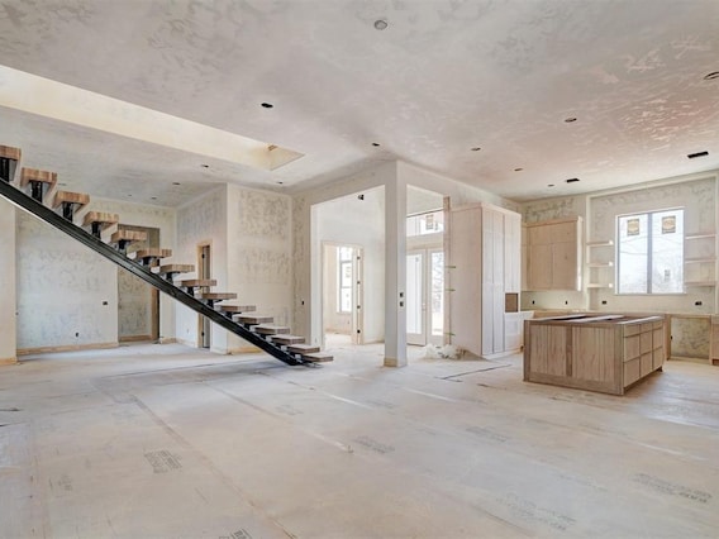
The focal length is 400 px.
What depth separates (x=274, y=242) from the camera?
8.20 meters

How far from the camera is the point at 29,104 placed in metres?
4.43

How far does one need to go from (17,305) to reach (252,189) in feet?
16.8

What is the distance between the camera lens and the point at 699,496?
2.36 metres

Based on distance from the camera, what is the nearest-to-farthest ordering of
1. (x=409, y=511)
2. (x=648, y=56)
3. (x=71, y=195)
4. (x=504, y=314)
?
(x=409, y=511), (x=648, y=56), (x=71, y=195), (x=504, y=314)

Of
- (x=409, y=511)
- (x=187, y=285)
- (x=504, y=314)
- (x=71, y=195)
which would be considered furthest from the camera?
(x=504, y=314)

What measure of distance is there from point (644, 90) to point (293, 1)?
144 inches

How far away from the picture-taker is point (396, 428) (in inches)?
134

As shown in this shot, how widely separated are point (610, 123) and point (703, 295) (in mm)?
4328

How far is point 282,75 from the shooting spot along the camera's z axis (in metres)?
3.77

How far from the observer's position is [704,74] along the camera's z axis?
3.90m

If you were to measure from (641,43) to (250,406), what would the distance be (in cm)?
476

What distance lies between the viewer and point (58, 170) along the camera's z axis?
6487 millimetres

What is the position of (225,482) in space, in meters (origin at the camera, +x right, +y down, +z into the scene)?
(-0.81, 1.29, 2.38)

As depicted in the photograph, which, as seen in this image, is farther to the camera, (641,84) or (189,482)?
(641,84)

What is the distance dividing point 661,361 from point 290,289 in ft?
21.0

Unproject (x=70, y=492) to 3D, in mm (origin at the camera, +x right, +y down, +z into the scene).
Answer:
(-1669, 1287, 2241)

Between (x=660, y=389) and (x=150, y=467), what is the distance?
5582 mm

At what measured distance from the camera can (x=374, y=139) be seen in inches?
214

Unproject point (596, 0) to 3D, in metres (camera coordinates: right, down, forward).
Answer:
(1.66, -1.88, 2.87)

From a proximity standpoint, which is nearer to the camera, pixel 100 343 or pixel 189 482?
pixel 189 482

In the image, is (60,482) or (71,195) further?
(71,195)

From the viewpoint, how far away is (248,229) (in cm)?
781
